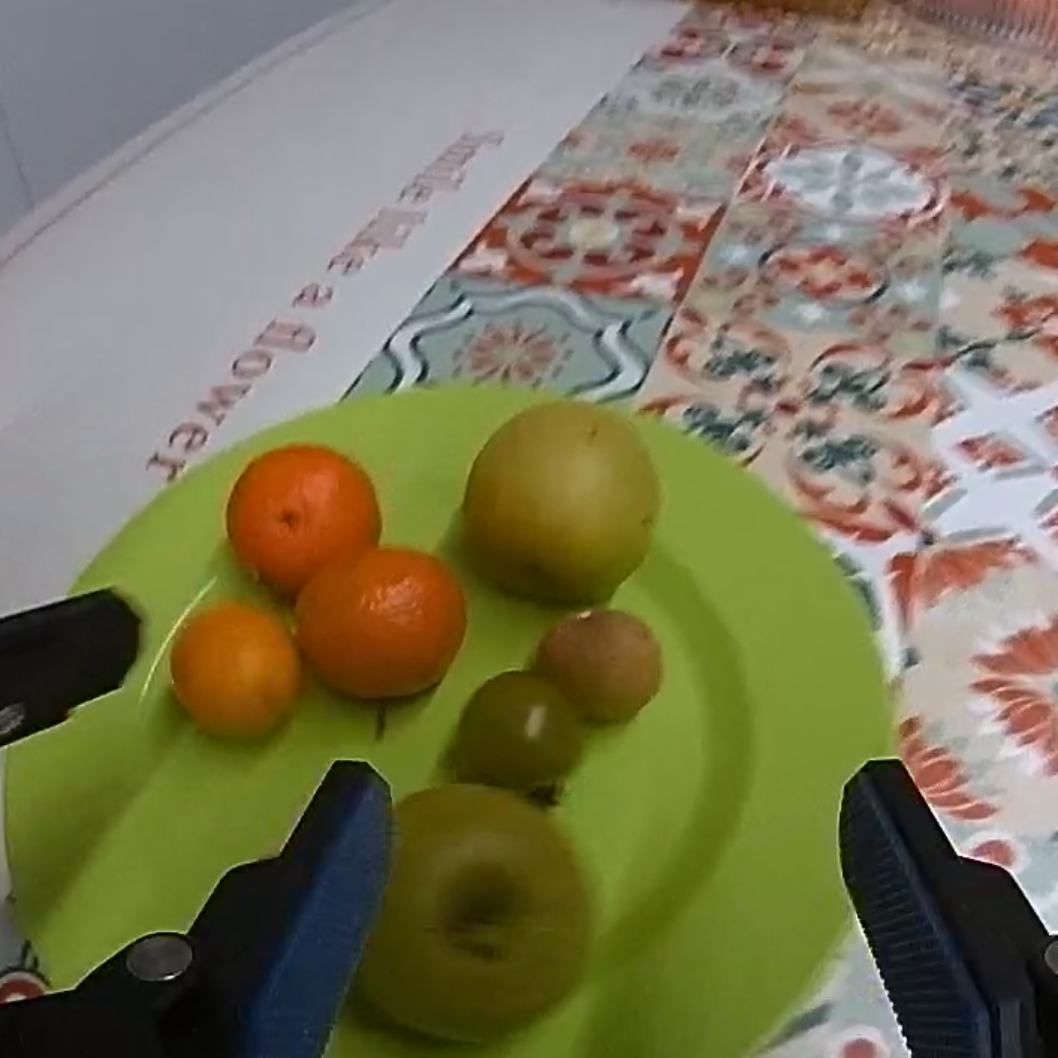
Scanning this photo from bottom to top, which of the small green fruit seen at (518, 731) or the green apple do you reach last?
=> The small green fruit.
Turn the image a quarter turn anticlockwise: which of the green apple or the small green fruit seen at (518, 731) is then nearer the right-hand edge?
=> The green apple.
